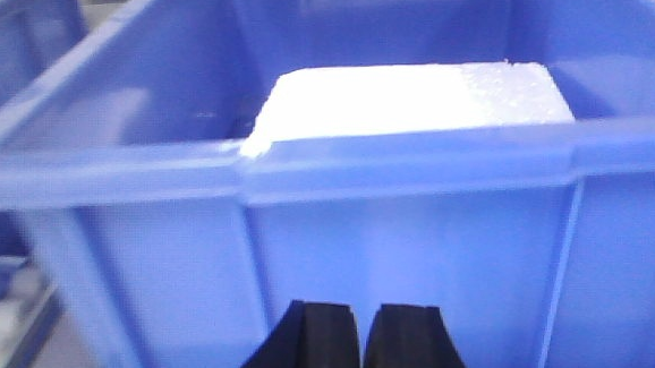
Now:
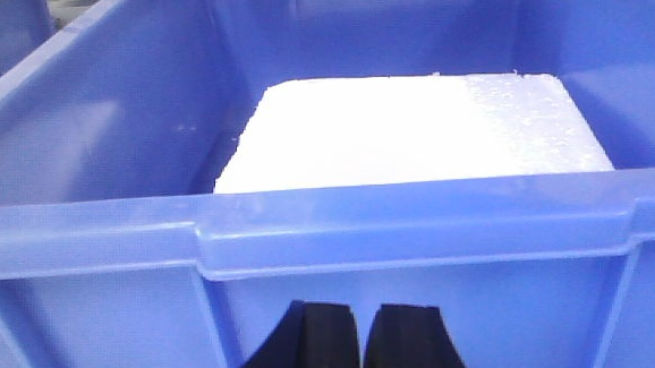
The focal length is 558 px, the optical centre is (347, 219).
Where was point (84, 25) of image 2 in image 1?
[126, 16]
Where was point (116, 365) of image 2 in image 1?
[165, 288]
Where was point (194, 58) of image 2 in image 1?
[214, 50]
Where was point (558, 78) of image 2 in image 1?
[544, 66]
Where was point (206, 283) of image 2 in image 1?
[243, 212]
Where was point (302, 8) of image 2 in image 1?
[311, 5]
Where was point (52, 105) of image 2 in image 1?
[104, 82]
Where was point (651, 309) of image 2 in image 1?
[599, 240]
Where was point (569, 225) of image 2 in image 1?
[524, 161]
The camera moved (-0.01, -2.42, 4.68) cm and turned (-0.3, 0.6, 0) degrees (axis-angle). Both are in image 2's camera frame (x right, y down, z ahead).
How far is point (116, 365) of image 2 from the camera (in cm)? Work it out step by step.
Same point in image 1: (165, 288)
Lens distortion: small
Without the rotation = (165, 288) rotated by (0.3, -0.6, 0) degrees = (159, 285)
Parallax in y = 285 - 365 = -80 px
Pixels from centre = 285 - 219 = 66 px
Depth = (focal length × move down - pixels from centre × move ahead) / parallax = (558 × (-2.42) - 66 × 4.68) / (-80) = (-1350.36 - 308.88) / (-80) = -1659.24 / (-80) = 20.7 cm
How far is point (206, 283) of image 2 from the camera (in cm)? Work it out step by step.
Same point in image 1: (243, 212)
Lens distortion: small
Without the rotation = (243, 212) rotated by (0.3, -0.6, 0) degrees = (237, 209)
Parallax in y = 209 - 283 = -74 px
Pixels from centre = 209 - 219 = -10 px
Depth = (focal length × move down - pixels from centre × move ahead) / parallax = (558 × (-2.42) - (-10) × 4.68) / (-74) = (-1350.36 - (-46.8)) / (-74) = -1303.56 / (-74) = 17.6 cm
